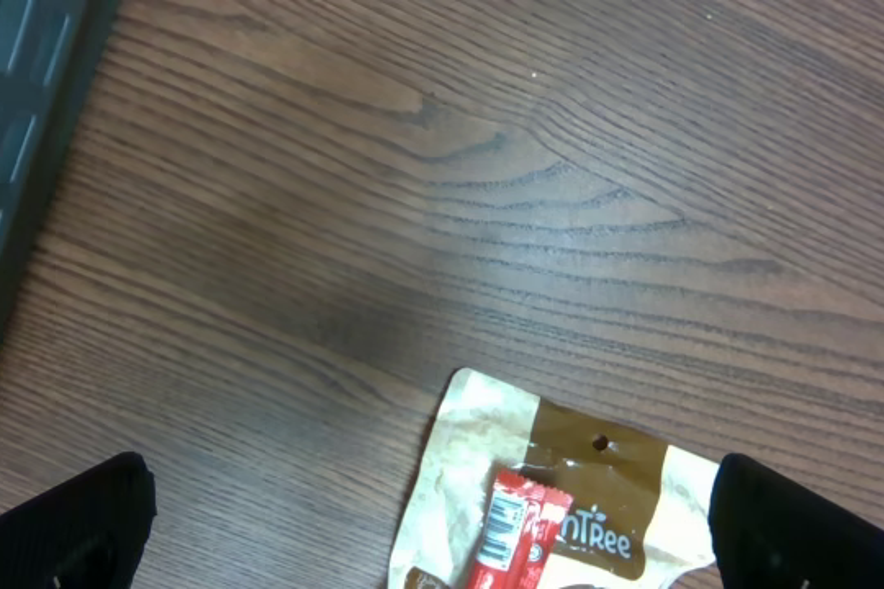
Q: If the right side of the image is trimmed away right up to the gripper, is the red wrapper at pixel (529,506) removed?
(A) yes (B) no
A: A
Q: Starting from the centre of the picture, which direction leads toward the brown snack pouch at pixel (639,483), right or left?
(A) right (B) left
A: A
